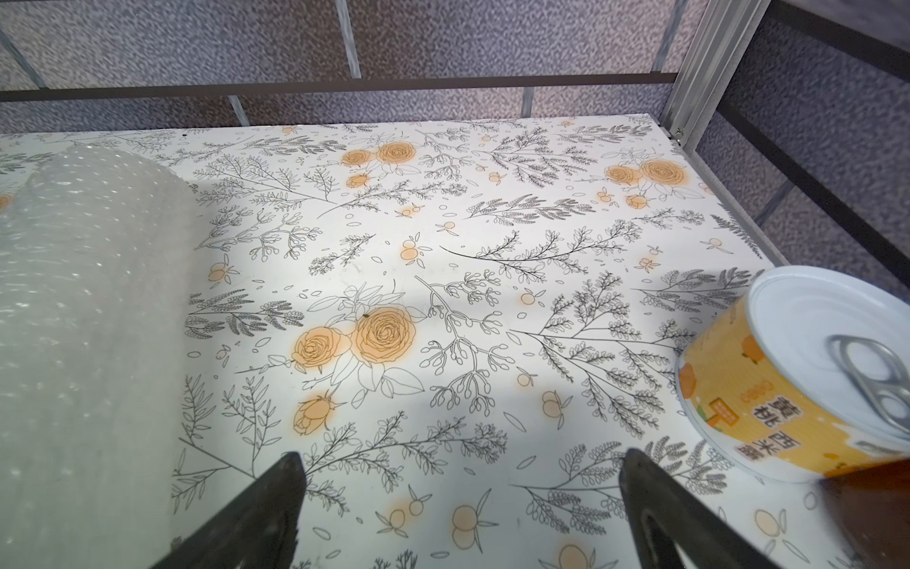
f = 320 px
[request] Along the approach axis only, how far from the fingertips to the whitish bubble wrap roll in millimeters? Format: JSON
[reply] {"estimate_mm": 99}
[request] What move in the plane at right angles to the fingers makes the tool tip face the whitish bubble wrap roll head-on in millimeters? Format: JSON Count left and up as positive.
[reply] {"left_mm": 195, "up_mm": 41}
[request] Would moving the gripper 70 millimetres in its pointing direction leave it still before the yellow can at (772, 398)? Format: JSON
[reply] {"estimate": false}
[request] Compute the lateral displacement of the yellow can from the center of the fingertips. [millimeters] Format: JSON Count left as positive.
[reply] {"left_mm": -127}
